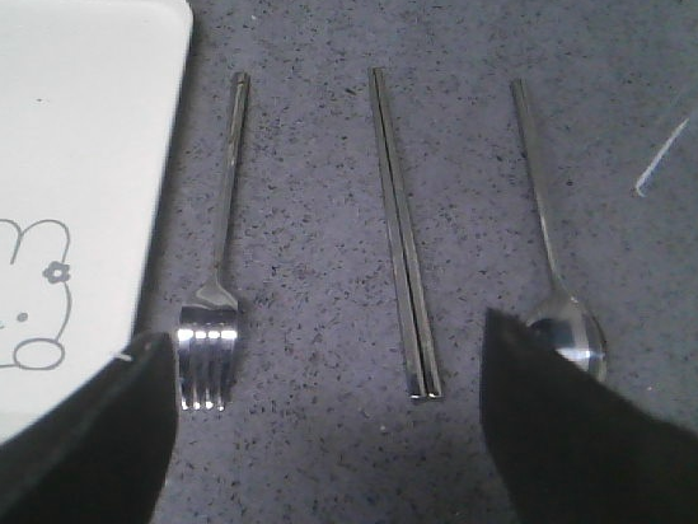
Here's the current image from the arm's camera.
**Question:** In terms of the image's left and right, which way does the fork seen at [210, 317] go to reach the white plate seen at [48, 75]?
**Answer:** left

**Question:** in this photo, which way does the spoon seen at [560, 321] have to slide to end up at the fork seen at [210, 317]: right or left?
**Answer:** left

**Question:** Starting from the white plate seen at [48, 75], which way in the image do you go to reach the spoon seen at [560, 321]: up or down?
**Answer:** down

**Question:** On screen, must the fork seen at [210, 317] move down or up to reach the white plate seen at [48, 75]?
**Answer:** up

